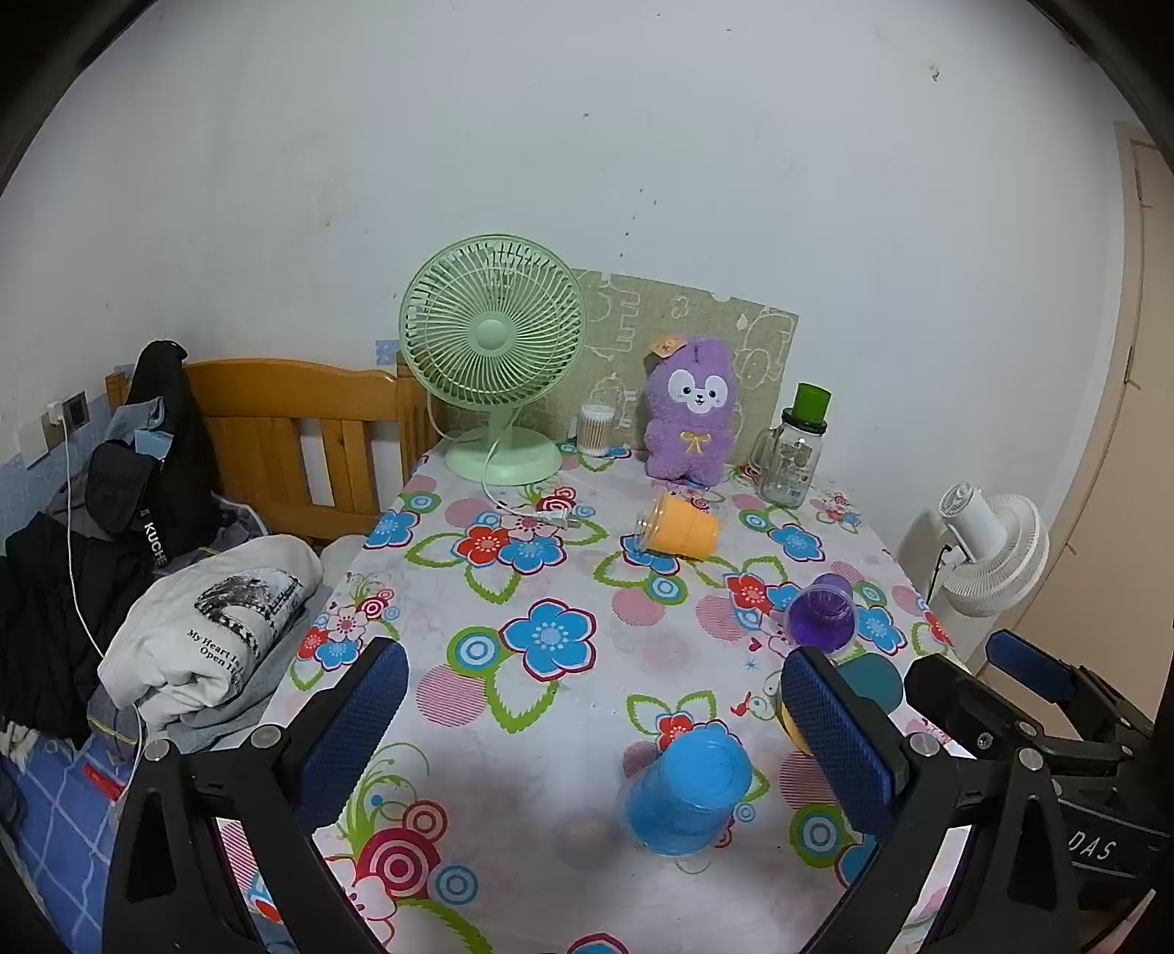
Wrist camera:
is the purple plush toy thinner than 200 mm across Yes.
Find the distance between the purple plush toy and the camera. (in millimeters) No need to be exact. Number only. 633
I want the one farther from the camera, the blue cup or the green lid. green lid
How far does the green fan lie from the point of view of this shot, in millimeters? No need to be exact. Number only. 447
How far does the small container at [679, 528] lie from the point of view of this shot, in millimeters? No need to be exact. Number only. 477
